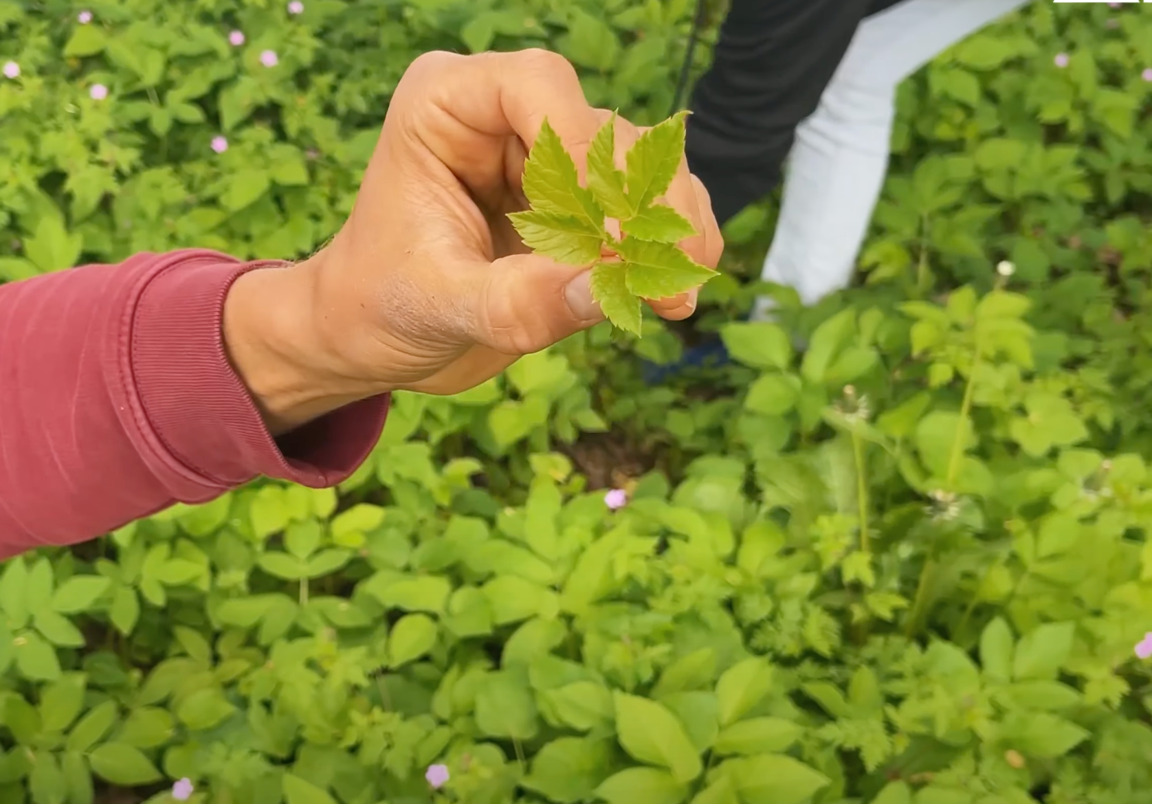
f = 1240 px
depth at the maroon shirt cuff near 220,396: 40 cm
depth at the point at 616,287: 30 cm
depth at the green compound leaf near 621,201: 30 cm
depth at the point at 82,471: 41 cm
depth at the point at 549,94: 35 cm
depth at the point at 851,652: 58 cm
